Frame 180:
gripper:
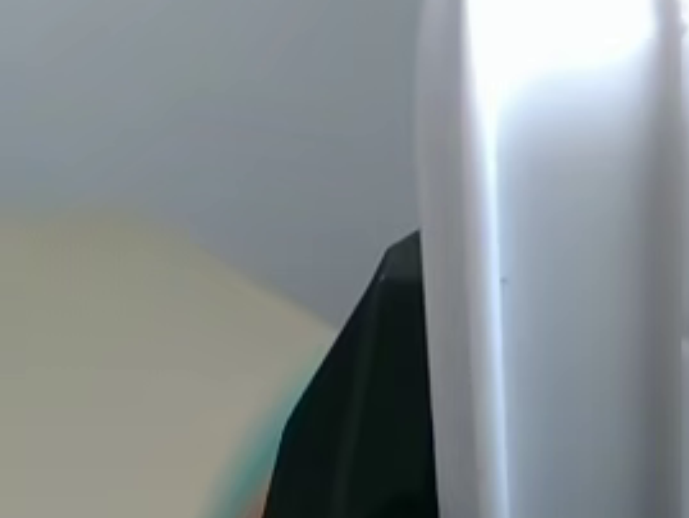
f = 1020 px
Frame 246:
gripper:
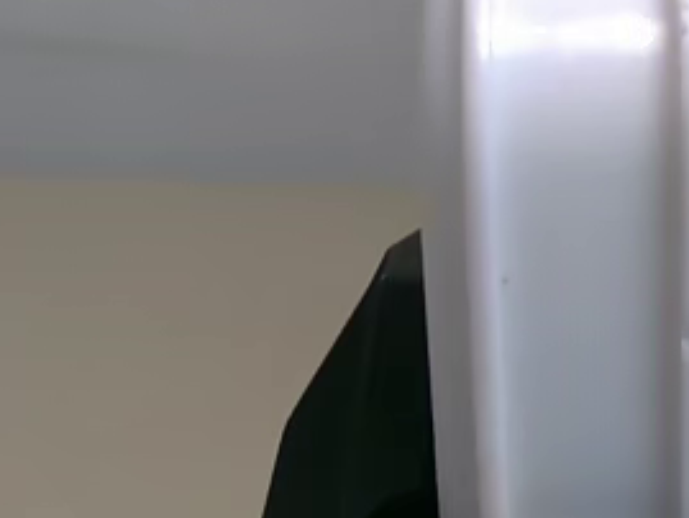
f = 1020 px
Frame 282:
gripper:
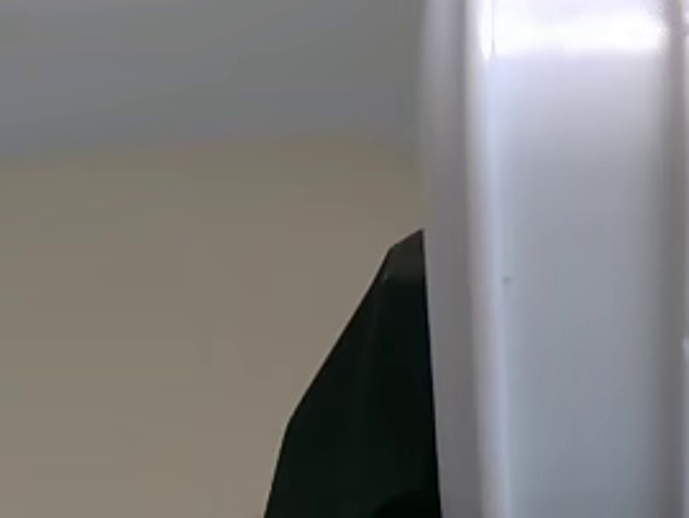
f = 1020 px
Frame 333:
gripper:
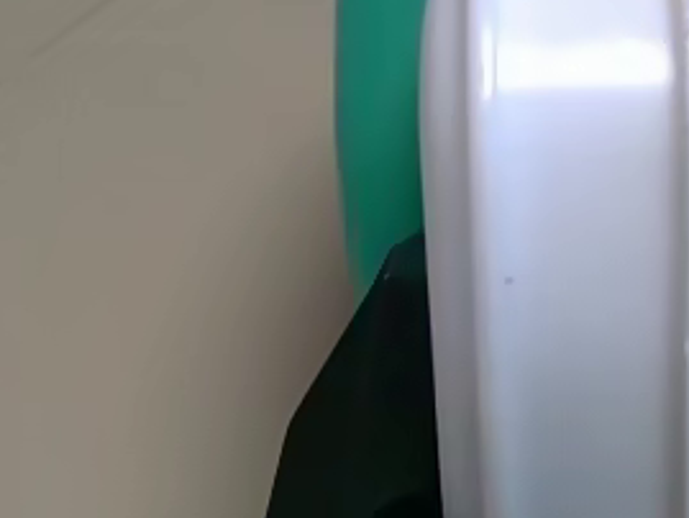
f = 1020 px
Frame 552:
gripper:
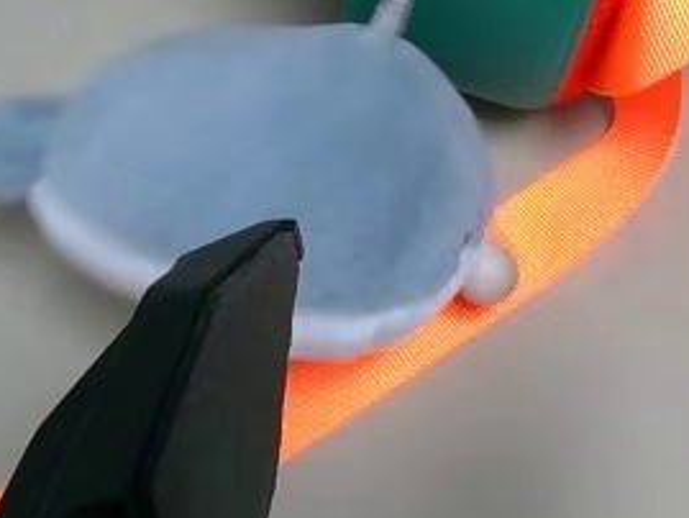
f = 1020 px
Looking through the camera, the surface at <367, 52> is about 195mm away.
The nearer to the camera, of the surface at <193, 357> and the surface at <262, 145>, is the surface at <193, 357>.
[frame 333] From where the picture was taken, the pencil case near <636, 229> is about 69mm away.
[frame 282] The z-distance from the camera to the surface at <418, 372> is 87mm.
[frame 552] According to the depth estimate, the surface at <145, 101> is 195mm from the camera.
